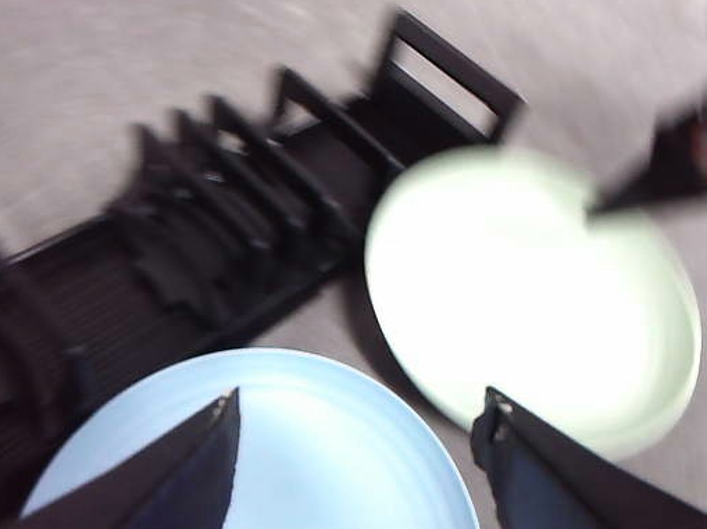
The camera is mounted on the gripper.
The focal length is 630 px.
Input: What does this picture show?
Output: A wrist or gripper camera view shows a light blue plate and a pale green plate beside a black dish rack on a grey surface, with dark gripper fingers at the bottom edge.
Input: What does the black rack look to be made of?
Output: It seems to be made of plastic.
Input: The surface at (338, 518) or the surface at (552, 260), farther from camera?
Output: The surface at (552, 260)
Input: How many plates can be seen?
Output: Two plates
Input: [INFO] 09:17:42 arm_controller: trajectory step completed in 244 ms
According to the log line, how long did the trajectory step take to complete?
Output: The trajectory step took 244 ms.
Input: is the green plate at (534, 297) more distant from the lens than the blue plate at (309, 490)
Write 1 for yes and 0 for no.
Output: 1
